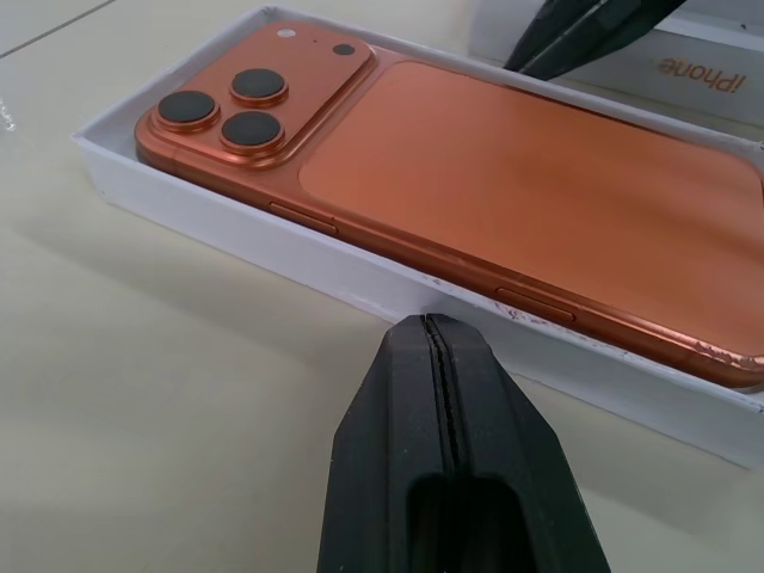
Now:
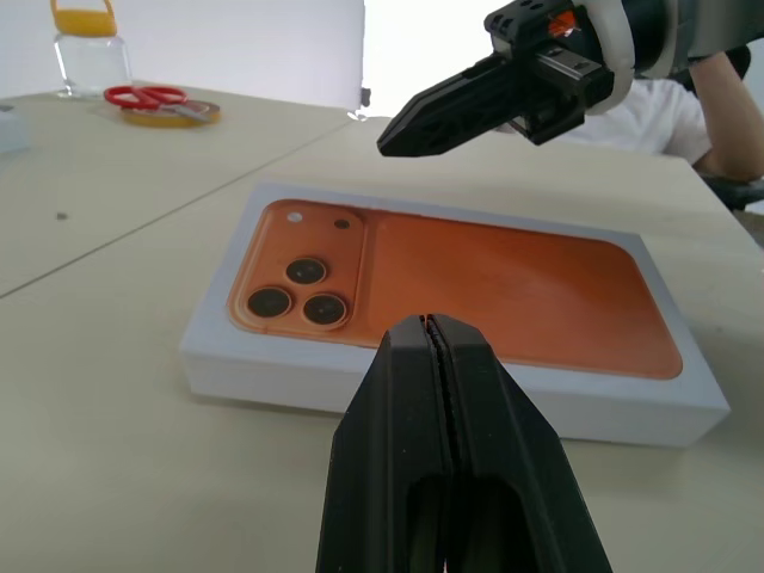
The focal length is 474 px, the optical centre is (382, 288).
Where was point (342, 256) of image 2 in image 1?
moved
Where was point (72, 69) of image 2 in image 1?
out of view
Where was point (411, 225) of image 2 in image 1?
moved
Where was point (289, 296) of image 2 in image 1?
moved
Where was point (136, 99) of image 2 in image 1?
out of view
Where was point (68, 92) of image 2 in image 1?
out of view
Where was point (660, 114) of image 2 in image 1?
out of view
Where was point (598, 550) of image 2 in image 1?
on the gripper
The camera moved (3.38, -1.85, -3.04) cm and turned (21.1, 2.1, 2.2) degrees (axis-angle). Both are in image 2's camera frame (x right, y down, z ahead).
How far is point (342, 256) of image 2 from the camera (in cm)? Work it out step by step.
In image 1: it moved, so can't triangulate
Estimated depth ≈ 18.3 cm
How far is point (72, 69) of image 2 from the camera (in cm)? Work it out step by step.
In image 1: out of view, so can't triangulate
Estimated depth ≈ 56.1 cm
